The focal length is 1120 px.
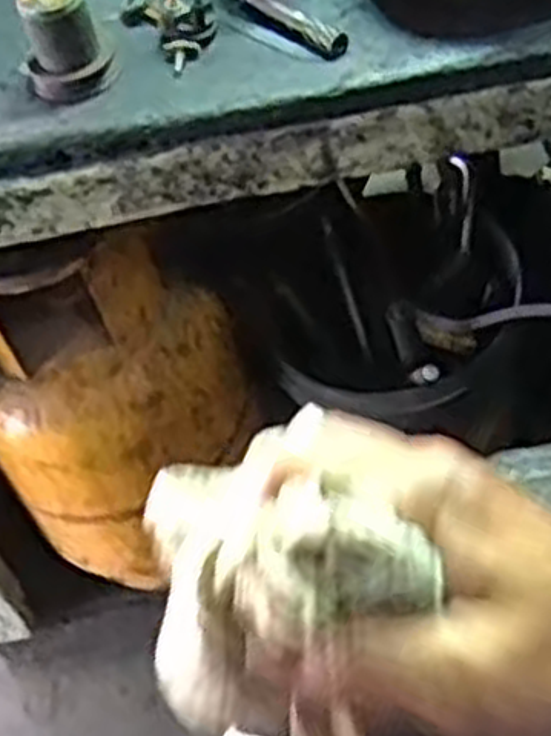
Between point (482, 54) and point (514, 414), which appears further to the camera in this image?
point (514, 414)

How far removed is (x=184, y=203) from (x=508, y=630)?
26.73 inches

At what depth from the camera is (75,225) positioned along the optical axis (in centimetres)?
95.6

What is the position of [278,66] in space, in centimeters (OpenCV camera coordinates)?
(0.2, -24.9, 91.5)

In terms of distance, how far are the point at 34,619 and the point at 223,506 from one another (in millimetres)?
1185

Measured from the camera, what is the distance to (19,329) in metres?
1.196

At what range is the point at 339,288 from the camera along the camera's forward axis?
134.8 centimetres

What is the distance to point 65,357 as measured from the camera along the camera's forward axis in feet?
3.901

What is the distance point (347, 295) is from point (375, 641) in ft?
3.452

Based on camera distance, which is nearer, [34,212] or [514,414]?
[34,212]

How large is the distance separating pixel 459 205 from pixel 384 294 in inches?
5.54

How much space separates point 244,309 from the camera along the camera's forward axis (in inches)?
52.61

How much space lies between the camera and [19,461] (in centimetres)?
122.5

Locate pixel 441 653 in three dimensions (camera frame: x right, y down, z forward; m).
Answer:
(0.045, 0.076, 0.312)

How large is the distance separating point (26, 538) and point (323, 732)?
3.977 ft

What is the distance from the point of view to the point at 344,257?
1.351 m

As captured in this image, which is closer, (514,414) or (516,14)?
(516,14)

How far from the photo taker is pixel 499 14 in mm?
895

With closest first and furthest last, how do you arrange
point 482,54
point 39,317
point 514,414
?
point 482,54 < point 39,317 < point 514,414

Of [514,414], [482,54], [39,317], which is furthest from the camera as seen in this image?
[514,414]

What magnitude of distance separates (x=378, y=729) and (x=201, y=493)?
8.7cm

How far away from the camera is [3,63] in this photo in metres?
0.965

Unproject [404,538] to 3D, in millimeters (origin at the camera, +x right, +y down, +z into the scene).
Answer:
(36, 46, 315)
